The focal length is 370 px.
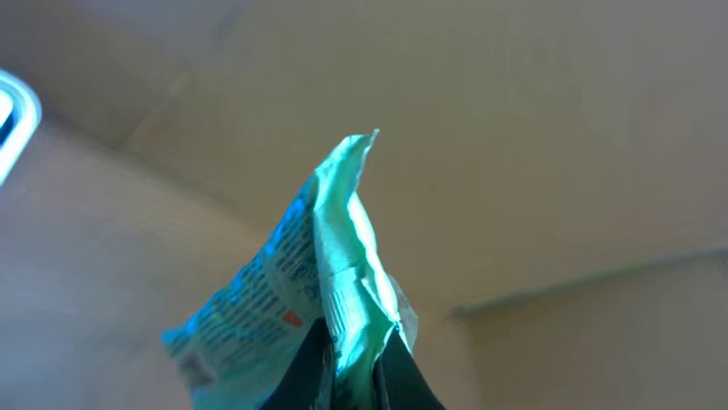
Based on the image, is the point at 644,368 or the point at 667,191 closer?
the point at 667,191

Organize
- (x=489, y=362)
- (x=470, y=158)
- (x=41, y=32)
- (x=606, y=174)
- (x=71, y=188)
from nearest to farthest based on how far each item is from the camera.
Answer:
(x=41, y=32)
(x=71, y=188)
(x=470, y=158)
(x=606, y=174)
(x=489, y=362)

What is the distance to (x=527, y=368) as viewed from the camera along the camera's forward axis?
2.337 feet

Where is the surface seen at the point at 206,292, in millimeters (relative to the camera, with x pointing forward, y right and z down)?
(366, -154, 88)

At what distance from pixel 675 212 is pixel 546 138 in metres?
0.261

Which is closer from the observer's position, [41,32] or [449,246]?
[41,32]

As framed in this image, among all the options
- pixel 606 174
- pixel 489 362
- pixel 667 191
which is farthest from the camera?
pixel 489 362

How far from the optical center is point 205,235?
39.1cm

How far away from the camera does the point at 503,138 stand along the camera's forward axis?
1.187ft

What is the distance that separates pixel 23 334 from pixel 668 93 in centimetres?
54.4

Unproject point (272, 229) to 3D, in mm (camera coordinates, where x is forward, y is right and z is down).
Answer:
(467, -111, 32)

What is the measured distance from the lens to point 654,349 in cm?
62.3

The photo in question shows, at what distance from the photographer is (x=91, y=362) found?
0.902 feet

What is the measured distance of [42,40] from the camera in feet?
0.899

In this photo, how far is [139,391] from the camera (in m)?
0.290

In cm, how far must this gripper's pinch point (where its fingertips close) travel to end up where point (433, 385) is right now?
57.8

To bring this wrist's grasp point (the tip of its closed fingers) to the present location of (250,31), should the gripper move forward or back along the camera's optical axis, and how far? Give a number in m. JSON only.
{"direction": "forward", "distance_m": 0.177}

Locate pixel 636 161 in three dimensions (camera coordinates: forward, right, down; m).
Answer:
(0.394, 0.297, -0.046)

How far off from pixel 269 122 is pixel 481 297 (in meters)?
0.529

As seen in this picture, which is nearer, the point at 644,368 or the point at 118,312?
the point at 118,312

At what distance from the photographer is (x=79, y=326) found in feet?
0.911

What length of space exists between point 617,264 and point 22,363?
730 millimetres

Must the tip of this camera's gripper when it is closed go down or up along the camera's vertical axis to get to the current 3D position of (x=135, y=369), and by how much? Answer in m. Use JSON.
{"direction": "down", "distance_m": 0.099}

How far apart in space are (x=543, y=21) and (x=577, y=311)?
0.596 meters

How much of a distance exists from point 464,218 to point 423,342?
26.6 cm

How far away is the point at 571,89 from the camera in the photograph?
0.317 metres

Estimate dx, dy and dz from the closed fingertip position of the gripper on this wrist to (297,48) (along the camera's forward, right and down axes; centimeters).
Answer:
(18.9, -4.9, -15.4)
